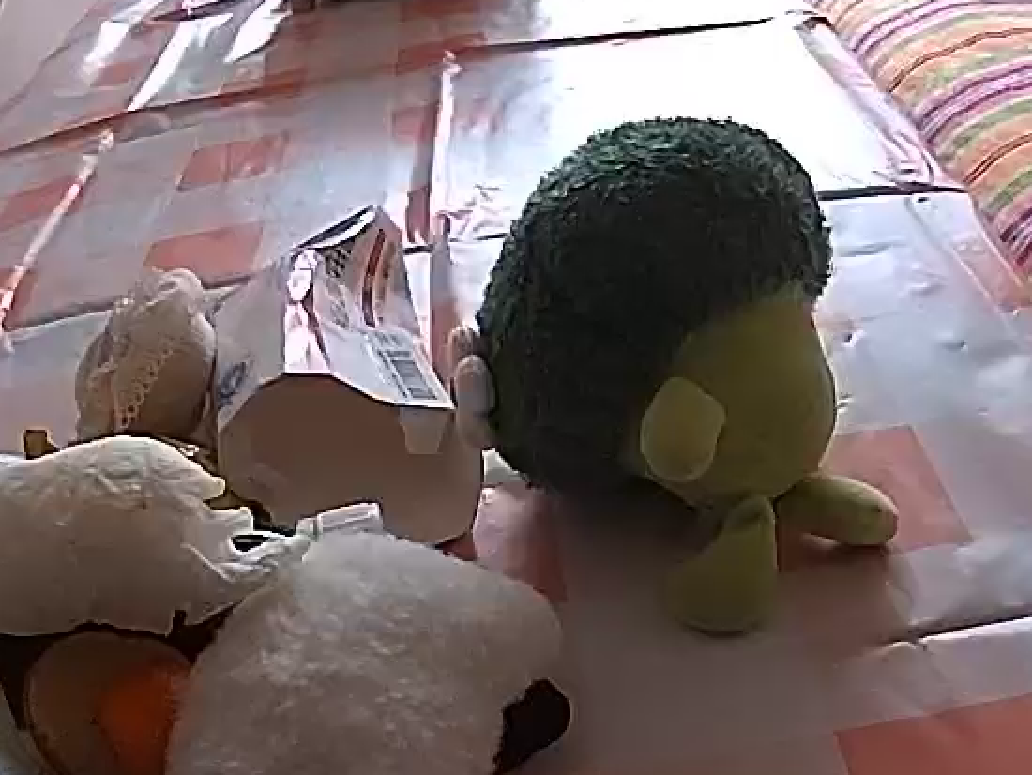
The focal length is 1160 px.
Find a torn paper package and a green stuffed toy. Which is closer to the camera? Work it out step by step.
Torn paper package: pixel (334, 372), depth ~ 31.6 cm
Green stuffed toy: pixel (682, 353), depth ~ 28.0 cm
Compare the depths: 28.0 < 31.6
Closer: green stuffed toy
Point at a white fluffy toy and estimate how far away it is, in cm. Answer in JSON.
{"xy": [353, 738], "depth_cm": 22.0}
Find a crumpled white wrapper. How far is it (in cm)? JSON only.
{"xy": [62, 531], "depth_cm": 23.0}
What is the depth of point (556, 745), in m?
0.274
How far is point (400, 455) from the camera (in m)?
0.331
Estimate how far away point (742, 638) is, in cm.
29.4
